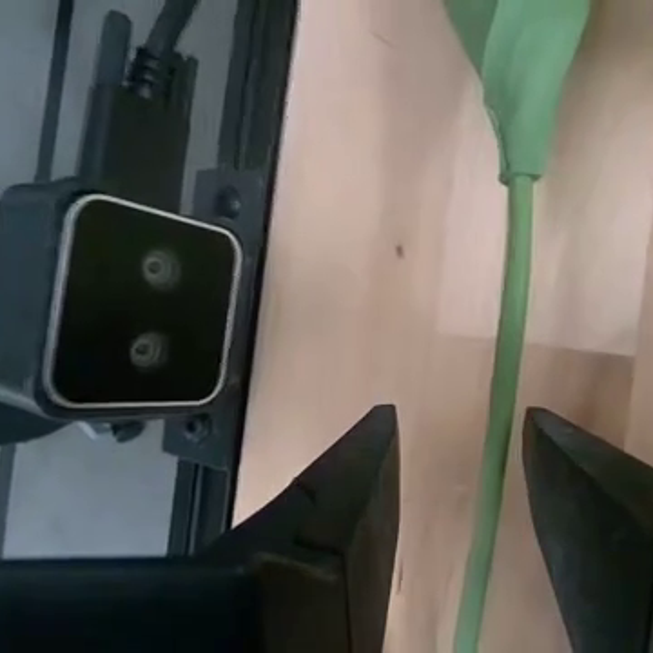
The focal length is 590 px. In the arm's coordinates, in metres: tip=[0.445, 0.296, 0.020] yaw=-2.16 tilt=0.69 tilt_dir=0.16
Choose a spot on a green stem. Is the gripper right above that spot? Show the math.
Green stem: at (503, 345)
Spot straight below the gripper: (496, 424)
Gap right in the picture ≈ 0.002 m
Gap up in the picture ≈ 0.016 m
Picture right, in the arm's axes = (cos(yaw), sin(yaw)) = (cos(-2.16), sin(-2.16)) = (-0.556, -0.831)
Picture up, in the arm's axes = (-sin(yaw), cos(yaw)) = (0.831, -0.556)
Move = gap right × picture right + gap up × picture up = 0.002 × (-0.556, -0.831) + 0.016 × (0.831, -0.556) = (0.012, -0.011) m
New position = tip + move = (0.445, 0.296) + (0.012, -0.011) = (0.457, 0.285) m
Distance to move = √(0.012² + (-0.011)²) = 0.016 m
Lined up (within 0.02 m)? 0.016 < 0.02, so yes
